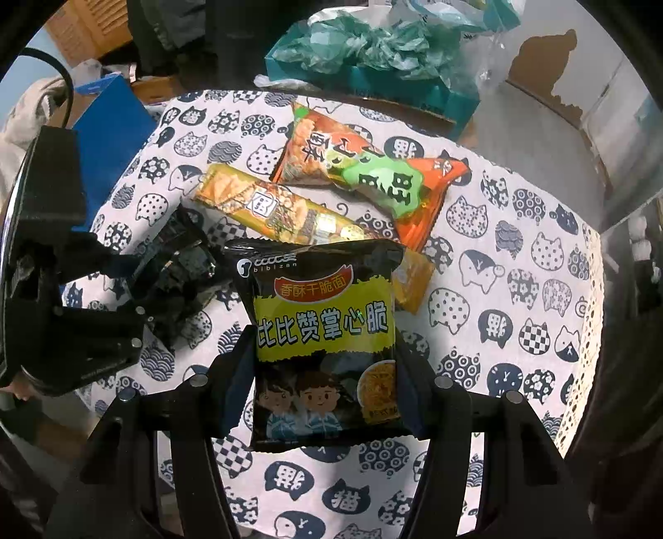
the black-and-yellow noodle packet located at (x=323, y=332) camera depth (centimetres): 10
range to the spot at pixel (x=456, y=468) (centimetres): 4
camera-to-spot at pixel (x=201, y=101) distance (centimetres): 26
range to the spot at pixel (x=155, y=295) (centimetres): 16
